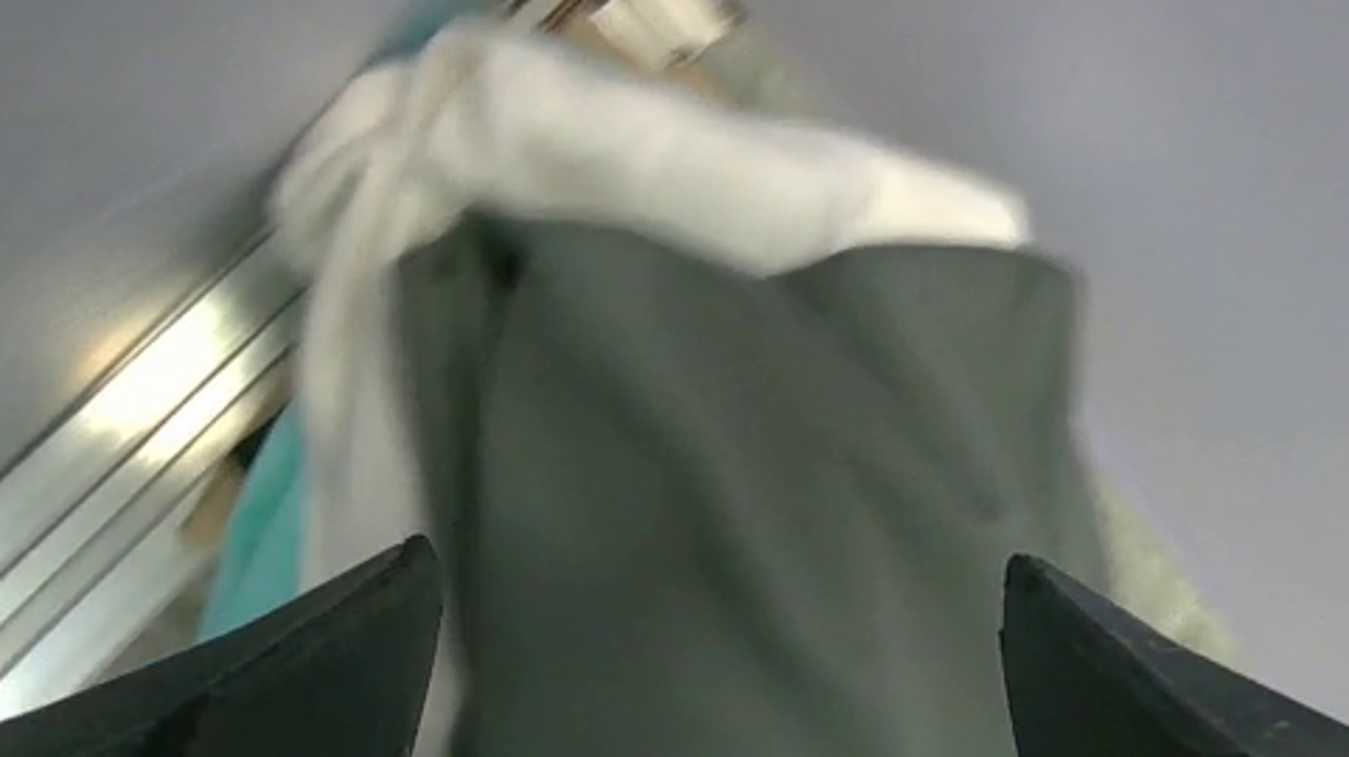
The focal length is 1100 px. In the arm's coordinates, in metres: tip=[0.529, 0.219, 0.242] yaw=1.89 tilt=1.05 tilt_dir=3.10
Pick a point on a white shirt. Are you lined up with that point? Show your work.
White shirt: pixel (629, 141)
Spot straight below the gripper: (493, 549)
Gap right in the image ≈ 0.025 m
Gap up in the image ≈ 0.091 m
Image right, in the arm's axes = (cos(yaw), sin(yaw)) = (cos(1.89), sin(1.89)) = (-0.314, 0.949)
Image up, in the arm's axes = (-sin(yaw), cos(yaw)) = (-0.949, -0.314)
Move = gap right * image right + gap up * image up = 0.025 * (-0.314, 0.949) + 0.091 * (-0.949, -0.314) = (-0.094, -0.005) m
Target = tip + move = (0.529, 0.219) + (-0.094, -0.005) = (0.435, 0.214) m
Length of the move = sqrt((-0.094)^2 + (-0.005)^2) = 0.094 m
Lined up (within 0.02 m)? 0.094 >= 0.02, so no
